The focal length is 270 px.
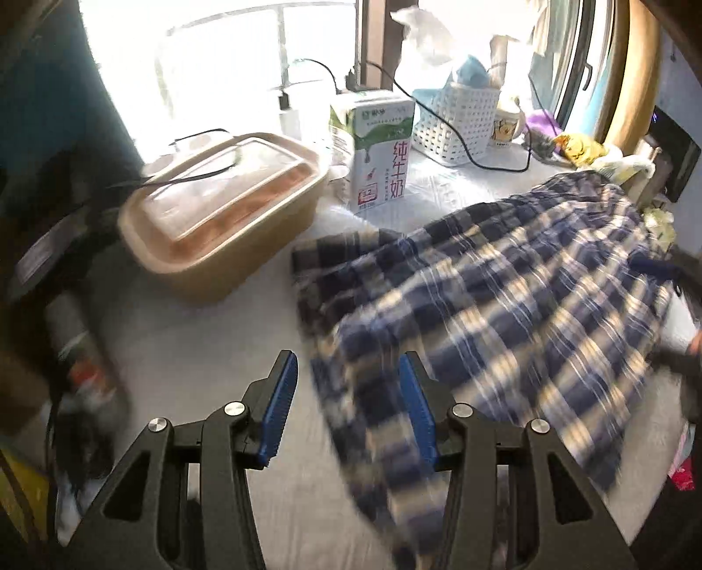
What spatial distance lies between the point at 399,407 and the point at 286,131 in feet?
0.847

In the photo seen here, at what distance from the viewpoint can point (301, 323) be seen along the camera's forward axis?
0.182m

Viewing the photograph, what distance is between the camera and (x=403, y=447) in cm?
12.7

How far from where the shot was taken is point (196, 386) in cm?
15.1

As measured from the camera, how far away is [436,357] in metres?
0.152

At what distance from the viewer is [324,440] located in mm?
140

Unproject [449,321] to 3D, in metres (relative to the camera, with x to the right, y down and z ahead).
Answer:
(0.064, 0.019, 0.162)

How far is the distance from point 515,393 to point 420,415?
3.57 inches

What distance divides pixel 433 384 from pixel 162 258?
159mm

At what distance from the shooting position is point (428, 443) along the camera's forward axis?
69 millimetres

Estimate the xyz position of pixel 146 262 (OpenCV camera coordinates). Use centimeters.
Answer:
(-12.0, -1.7, 12.9)

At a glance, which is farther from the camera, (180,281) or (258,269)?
(258,269)

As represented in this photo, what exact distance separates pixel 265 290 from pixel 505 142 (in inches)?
15.26

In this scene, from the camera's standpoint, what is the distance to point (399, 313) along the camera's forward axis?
165mm

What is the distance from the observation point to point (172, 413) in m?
0.138

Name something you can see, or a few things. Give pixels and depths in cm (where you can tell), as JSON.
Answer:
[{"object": "tan lidded box", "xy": [219, 210], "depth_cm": 15.7}, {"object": "spray can", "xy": [74, 334]}, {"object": "milk carton", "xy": [378, 149], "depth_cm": 19.9}, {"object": "white table cover", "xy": [185, 350], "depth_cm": 16.4}, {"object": "white basket", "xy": [455, 118], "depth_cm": 23.9}]

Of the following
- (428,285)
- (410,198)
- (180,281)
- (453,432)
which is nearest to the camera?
(453,432)

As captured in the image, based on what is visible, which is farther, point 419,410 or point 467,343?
point 467,343
